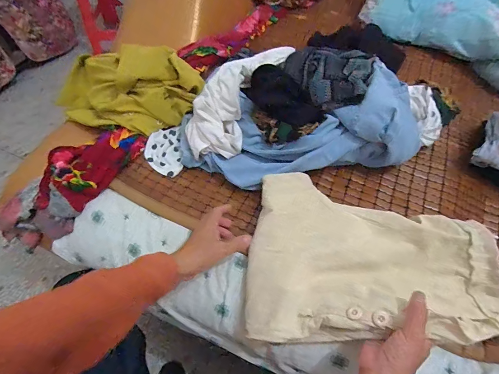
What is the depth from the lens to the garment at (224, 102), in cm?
60.8
